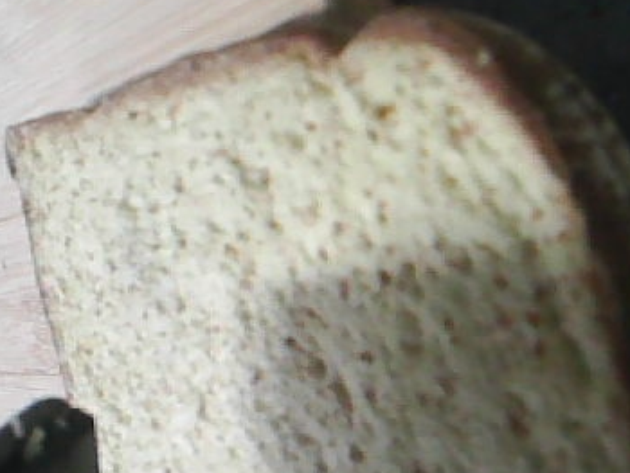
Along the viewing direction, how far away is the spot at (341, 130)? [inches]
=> I'd estimate 5 in.
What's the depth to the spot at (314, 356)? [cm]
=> 13 cm.
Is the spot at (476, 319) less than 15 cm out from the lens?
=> yes
